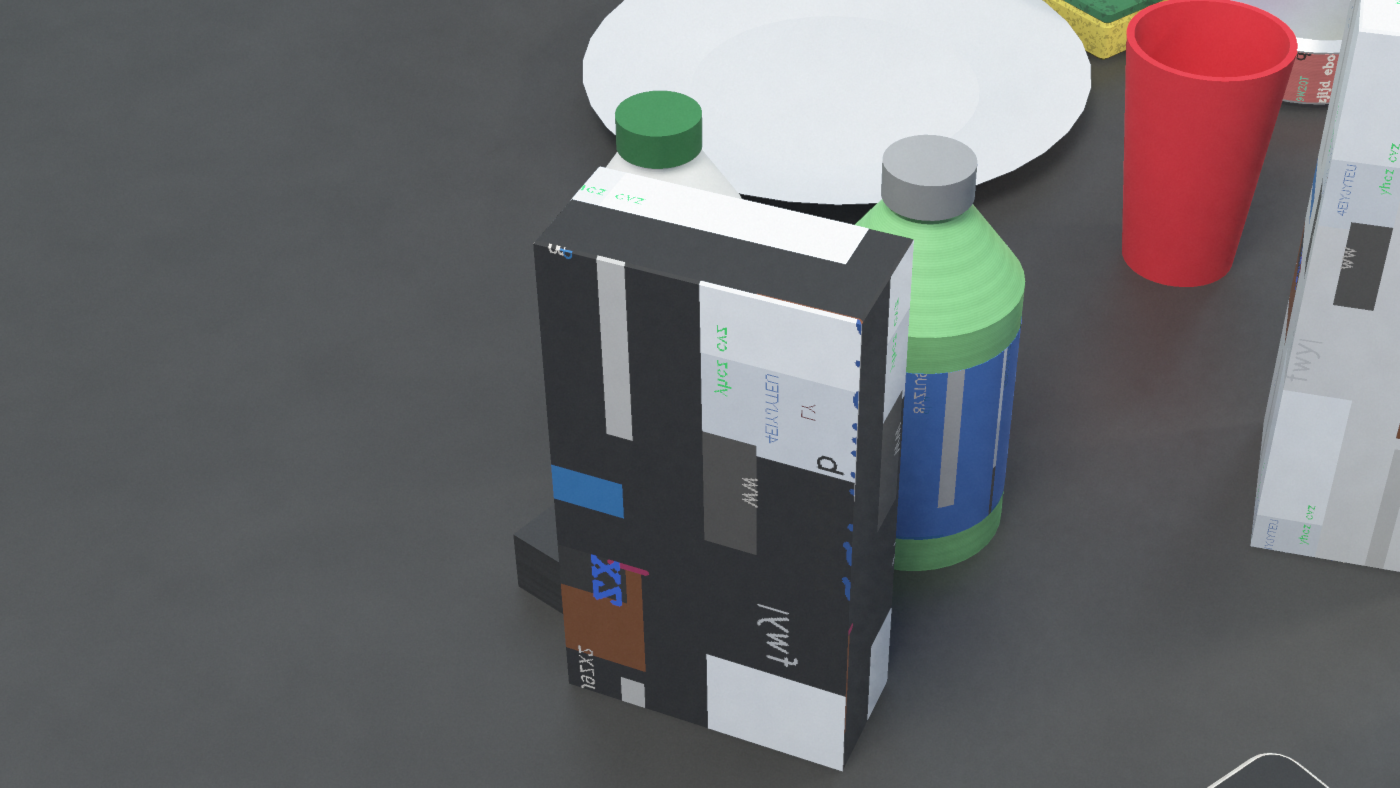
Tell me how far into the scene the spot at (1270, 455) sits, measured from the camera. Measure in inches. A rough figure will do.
~28 inches

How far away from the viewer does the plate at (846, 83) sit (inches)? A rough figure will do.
~38 inches

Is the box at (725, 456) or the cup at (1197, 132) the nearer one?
The box

